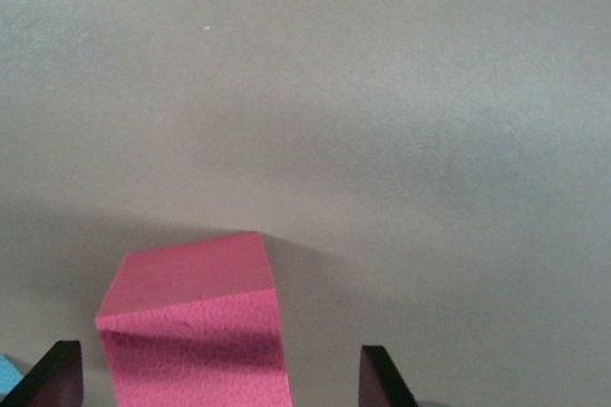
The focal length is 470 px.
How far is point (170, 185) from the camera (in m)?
0.203
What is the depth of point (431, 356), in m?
0.228
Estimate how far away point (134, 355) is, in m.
0.155
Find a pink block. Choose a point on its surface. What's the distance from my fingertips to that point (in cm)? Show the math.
Where the fingertips would meet: pixel (221, 369), depth ~ 16.4 cm
Pink block: pixel (199, 368), depth ~ 15.7 cm
Ahead = object depth - fingertip depth = 15.7 - 16.4 = -0.7 cm
Right of the fingertips ~ -0.7 cm
Down from the fingertips ~ -0.3 cm
Straight-line distance = sqrt(ahead**2 + right**2 + down**2) = sqrt((-0.7)**2 + (-0.7)**2 + (-0.3)**2) = 1.0 cm
